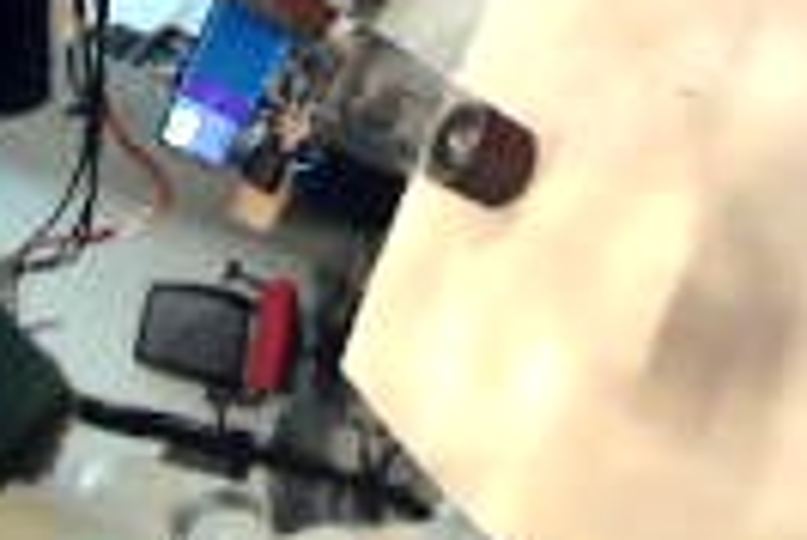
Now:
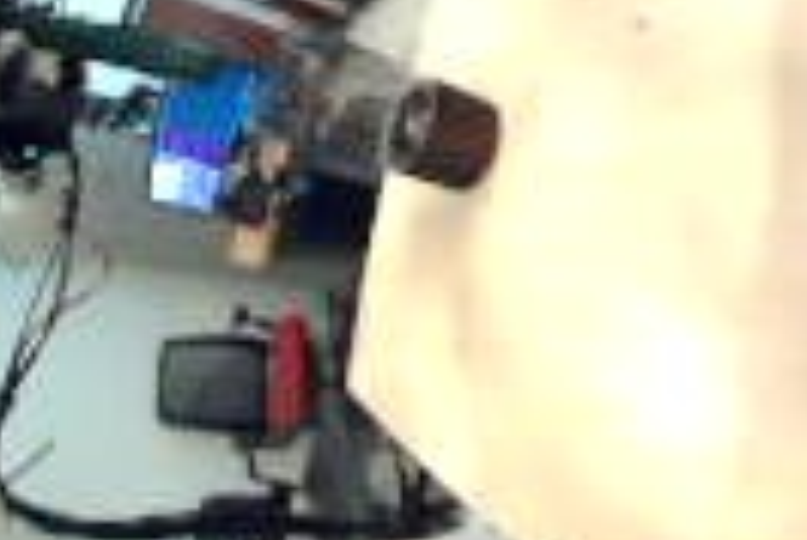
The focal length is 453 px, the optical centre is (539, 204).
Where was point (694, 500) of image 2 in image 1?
[657, 522]
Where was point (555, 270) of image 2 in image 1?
[564, 296]
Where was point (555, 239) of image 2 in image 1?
[569, 269]
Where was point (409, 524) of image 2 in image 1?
[365, 502]
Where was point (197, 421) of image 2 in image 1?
[172, 366]
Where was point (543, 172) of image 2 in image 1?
[567, 205]
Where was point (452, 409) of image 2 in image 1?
[444, 405]
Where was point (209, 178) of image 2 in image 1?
[225, 132]
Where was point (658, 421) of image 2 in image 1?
[636, 448]
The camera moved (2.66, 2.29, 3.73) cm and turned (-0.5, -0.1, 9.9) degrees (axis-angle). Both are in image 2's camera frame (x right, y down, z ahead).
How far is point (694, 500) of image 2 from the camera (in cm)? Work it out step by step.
Match in image 1: (657, 522)
Lens distortion: too large to triangulate
Estimated depth ≈ 26.4 cm
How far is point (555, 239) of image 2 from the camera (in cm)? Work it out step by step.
Match in image 1: (569, 269)
Lens distortion: small
Without the rotation = (569, 269) rotated by (0.5, 0.1, -9.9) degrees = (580, 259)
Disparity in x = 580 - 555 = 25 px
Pixels from centre = 580 - 539 = 41 px
Depth = (focal length · move right - pixels from centre · move ahead) / disparity = (453 · 2.66 - 41 · 3.73) / 25 = (1204.98 - 152.93) / 25 = 1052.05 / 25 = 42.1 cm
